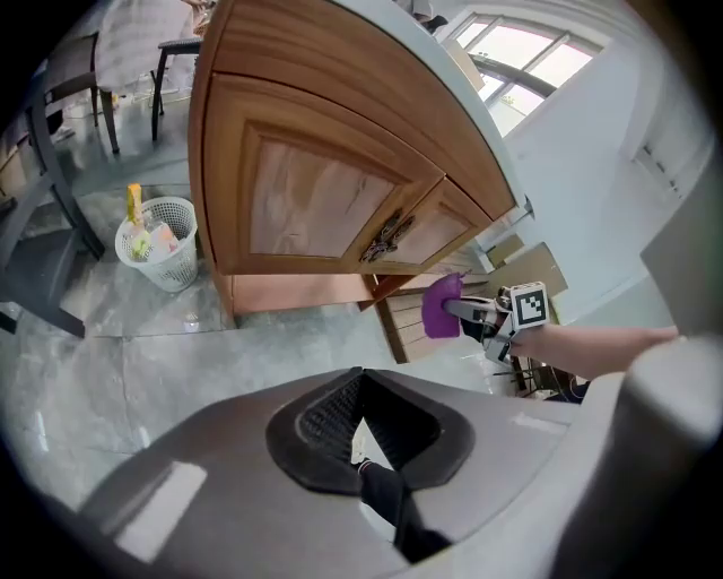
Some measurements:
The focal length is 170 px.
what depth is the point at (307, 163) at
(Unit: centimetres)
15.4cm
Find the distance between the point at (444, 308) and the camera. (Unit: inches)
12.7in
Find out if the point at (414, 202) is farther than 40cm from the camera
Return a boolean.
false
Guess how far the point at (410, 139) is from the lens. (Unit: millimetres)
152mm
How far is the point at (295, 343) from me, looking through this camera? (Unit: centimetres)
65.4cm
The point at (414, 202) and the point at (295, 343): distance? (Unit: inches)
25.5in
